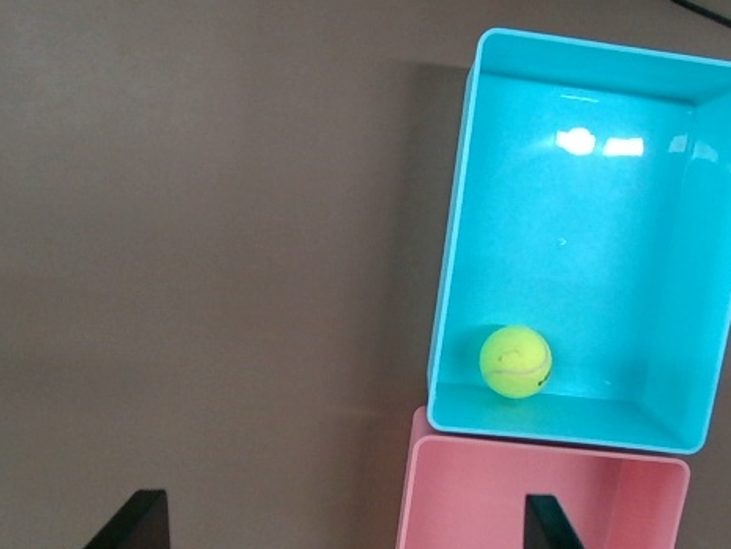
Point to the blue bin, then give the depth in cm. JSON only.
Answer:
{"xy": [623, 240], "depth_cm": 57.9}

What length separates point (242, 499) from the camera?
1.965 feet

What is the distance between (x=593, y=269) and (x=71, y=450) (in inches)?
21.16

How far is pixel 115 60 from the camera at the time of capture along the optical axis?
554mm

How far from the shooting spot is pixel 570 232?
1.897 ft

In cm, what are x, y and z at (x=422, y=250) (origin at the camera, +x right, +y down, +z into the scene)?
(5.5, -2.3, 57.9)

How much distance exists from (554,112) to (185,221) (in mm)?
359

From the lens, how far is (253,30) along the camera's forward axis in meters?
0.556

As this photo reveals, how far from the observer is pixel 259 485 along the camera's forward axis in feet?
1.961

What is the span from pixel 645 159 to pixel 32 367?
0.617m

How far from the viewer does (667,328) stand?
1.849 ft

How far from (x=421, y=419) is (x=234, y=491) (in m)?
0.200

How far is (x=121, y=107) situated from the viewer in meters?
0.559

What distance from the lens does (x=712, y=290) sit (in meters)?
0.501

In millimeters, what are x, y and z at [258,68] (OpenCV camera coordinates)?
(-98, -188, 562)
